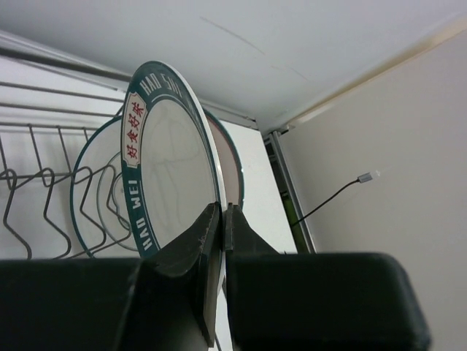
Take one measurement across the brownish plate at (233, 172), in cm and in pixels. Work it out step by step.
Actual size ≈ 8.7 cm
Edge pixels: (218, 120), (239, 205)
Size in pixels = sqrt((239 - 218)^2 + (205 - 120)^2) = 88 px
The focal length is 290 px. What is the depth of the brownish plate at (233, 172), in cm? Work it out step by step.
Depth = focal length * actual size / size in pixels = 290 * 8.7 / 88 = 28.7 cm
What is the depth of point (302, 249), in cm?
89.7
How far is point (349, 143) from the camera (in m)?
0.84
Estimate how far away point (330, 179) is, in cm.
86.9
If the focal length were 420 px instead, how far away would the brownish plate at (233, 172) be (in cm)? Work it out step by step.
Depth = focal length * actual size / size in pixels = 420 * 8.7 / 88 = 41.5 cm
